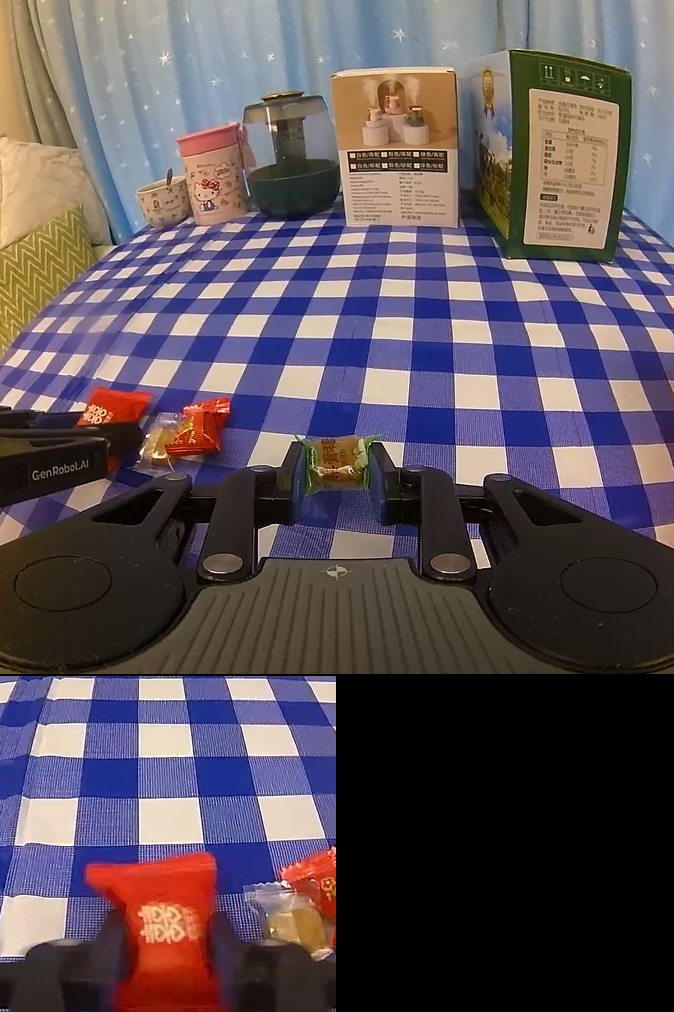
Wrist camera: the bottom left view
Q: Report the depth value at the red packet located at (x=168, y=932). Use cm. Answer in a sentence.
A: I'd estimate 13.6 centimeters.
Q: Please report the distance between the lens and the surface at (x=223, y=822). Use cm. Answer in a sentence.
A: It's roughly 21.1 centimeters from the lens.
Q: the depth at the surface at (x=38, y=794), in cm? Tell me briefly.
A: 22.0 centimeters.
Q: What depth would a depth sensor at the camera report for the surface at (x=191, y=719), in cm? Answer in a sentence.
A: The surface at (x=191, y=719) sits about 26.1 centimeters away.
Q: What is the distance between the camera and the surface at (x=192, y=987), in cm? Answer in a sentence.
A: That's 13.0 centimeters.
